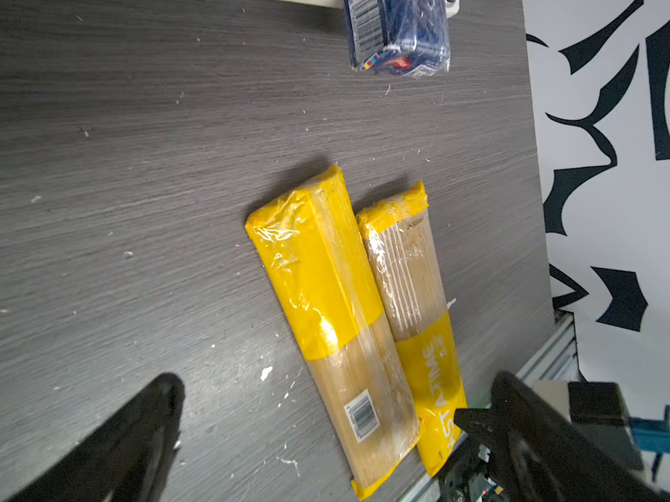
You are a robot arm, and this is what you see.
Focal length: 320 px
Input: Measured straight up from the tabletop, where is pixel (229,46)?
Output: roughly 0.0 cm
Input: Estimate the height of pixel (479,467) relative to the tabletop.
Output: roughly 1.6 cm
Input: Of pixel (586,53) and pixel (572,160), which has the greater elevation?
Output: pixel (586,53)
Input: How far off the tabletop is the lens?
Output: roughly 23.8 cm
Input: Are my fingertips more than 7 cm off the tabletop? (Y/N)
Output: Y
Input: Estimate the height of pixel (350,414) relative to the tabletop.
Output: roughly 2.5 cm
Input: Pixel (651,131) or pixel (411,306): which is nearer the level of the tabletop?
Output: pixel (411,306)
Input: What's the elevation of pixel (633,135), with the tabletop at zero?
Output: roughly 11.5 cm
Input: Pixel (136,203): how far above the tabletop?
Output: roughly 0.0 cm
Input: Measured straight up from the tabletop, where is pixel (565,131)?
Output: roughly 2.9 cm
